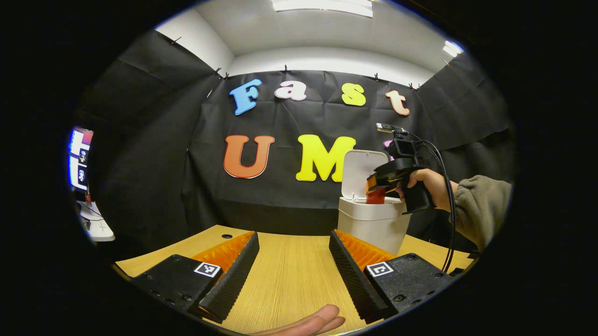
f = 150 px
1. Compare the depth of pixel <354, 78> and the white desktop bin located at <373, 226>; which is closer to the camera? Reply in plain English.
the white desktop bin located at <373, 226>
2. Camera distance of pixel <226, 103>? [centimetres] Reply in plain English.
84.1 cm or so.
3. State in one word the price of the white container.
Unknown
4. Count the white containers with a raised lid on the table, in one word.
One
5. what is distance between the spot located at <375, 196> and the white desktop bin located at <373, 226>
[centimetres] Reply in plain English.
That's roughly 9.2 cm.
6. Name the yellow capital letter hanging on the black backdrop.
The letter M
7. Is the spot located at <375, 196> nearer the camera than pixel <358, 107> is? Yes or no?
yes
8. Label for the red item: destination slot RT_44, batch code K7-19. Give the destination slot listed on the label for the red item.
Slot RT_44
